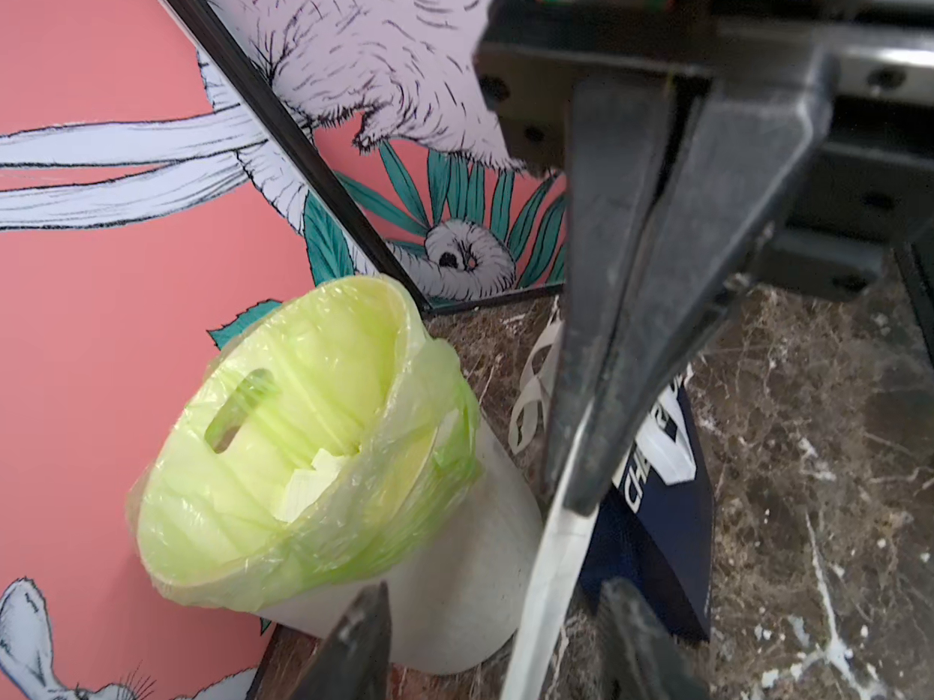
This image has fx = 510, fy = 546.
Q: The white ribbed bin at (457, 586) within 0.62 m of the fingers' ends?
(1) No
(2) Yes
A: 2
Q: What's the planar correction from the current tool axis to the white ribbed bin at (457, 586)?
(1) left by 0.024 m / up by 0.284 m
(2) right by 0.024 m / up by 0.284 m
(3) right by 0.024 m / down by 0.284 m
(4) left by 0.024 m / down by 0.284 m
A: 4
